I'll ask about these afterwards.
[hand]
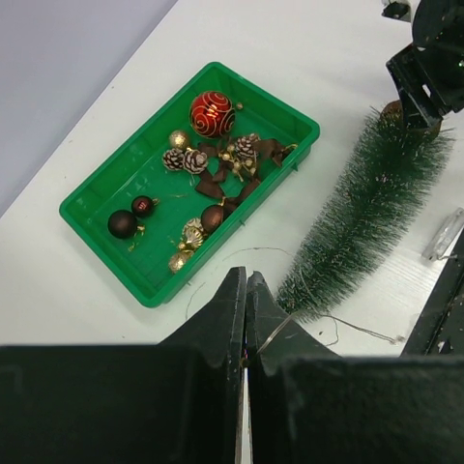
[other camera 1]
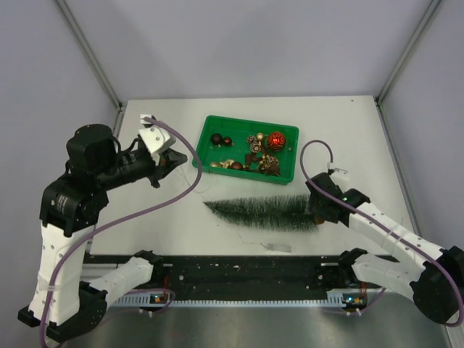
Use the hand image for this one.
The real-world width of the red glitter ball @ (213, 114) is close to 7 cm.
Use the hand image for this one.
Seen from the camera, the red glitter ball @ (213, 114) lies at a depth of 61 cm.
